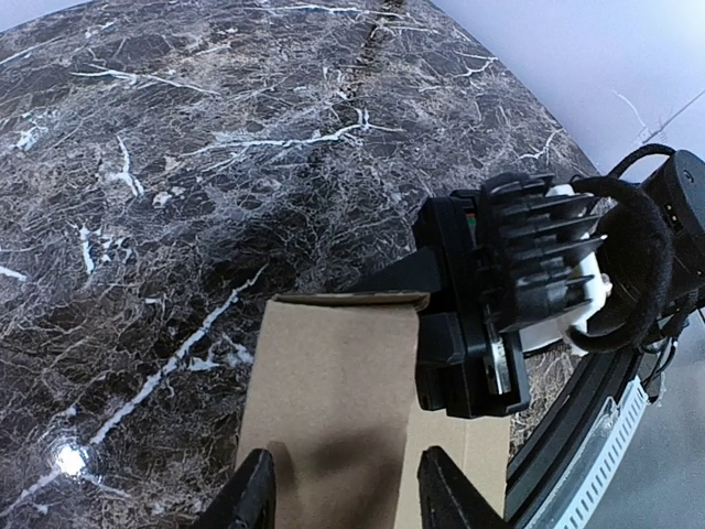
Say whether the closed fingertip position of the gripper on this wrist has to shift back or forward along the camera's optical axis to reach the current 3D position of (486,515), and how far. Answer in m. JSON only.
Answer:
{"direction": "back", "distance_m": 0.035}

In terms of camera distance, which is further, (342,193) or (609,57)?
(609,57)

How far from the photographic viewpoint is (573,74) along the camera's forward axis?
0.538m

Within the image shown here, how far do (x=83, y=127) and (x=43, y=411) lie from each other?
0.239 metres

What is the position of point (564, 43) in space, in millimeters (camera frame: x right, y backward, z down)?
(402, -522, -404)

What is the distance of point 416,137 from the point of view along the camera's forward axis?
38.9 centimetres

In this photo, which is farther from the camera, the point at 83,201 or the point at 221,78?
the point at 221,78

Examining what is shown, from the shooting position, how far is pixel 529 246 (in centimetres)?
7.7

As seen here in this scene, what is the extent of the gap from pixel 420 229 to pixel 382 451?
10.2 cm

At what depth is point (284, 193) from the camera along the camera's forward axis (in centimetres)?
30.4

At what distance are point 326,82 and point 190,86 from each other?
0.148 m

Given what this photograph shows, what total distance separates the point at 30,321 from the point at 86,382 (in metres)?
0.062

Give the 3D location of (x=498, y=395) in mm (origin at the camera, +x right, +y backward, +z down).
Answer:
(66, -146, 55)

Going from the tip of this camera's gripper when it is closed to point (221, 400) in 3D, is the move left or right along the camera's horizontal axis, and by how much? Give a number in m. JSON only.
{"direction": "left", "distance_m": 0.080}

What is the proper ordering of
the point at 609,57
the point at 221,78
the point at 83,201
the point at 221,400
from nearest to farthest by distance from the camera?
1. the point at 221,400
2. the point at 83,201
3. the point at 221,78
4. the point at 609,57

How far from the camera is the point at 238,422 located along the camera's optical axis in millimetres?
220

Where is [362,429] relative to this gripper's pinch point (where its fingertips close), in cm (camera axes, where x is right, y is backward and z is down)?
(0.4, -1.6, -0.4)

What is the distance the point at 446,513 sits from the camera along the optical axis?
2.64 inches

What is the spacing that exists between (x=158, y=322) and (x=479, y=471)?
0.830 feet

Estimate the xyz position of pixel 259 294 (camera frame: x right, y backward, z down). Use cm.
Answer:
(-5.9, -26.1, 2.0)

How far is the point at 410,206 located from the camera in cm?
34.1

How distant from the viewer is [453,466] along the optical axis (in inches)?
3.03

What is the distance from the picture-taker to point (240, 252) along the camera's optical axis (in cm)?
27.0

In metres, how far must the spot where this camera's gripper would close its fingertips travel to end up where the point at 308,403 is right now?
0.025

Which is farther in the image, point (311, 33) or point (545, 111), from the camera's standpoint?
point (545, 111)

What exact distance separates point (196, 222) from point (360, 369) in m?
0.203

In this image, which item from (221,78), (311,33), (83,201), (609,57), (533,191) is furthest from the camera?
(609,57)
